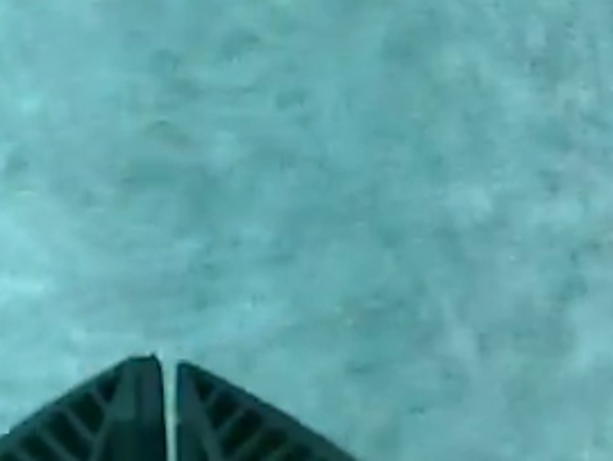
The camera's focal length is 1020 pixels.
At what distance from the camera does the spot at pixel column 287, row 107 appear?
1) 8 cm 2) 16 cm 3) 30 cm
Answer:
2
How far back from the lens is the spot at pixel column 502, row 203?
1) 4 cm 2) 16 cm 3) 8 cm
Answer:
2
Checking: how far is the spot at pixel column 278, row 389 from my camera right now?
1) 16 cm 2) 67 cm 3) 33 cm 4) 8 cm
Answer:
1
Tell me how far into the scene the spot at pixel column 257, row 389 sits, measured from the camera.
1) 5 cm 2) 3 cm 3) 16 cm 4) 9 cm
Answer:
3
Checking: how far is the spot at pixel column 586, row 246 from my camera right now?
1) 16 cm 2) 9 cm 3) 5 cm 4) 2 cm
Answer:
1
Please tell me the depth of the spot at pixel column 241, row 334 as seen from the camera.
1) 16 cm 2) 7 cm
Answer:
1
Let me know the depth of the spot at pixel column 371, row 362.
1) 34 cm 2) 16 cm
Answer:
2
